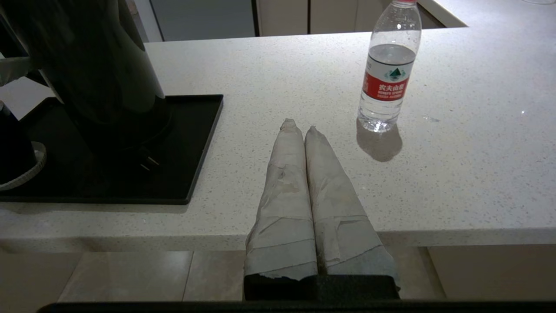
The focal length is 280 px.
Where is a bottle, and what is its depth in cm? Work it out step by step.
Pixel: (396, 31)
Endpoints: (367, 60), (411, 69)
Span in pixels = sqrt((411 - 367)**2 + (69 - 60)**2) = 45 px
True span ~ 5.7 cm
Depth = focal length * true span / span in pixels = 280 * 5.7 / 45 = 35.5 cm
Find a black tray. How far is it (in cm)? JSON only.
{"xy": [74, 179], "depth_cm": 39.6}
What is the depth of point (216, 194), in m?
0.369
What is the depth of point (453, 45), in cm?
61.3
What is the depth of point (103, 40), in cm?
33.4
